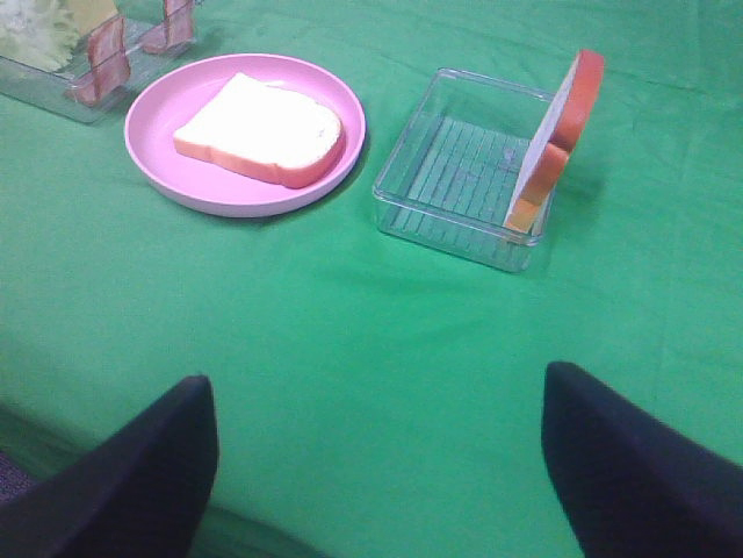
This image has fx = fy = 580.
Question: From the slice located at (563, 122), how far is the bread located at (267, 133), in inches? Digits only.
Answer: 9.6

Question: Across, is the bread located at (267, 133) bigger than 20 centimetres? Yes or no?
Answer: no

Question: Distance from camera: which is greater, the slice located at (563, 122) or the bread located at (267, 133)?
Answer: bread

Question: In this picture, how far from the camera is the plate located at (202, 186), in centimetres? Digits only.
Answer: 49.0

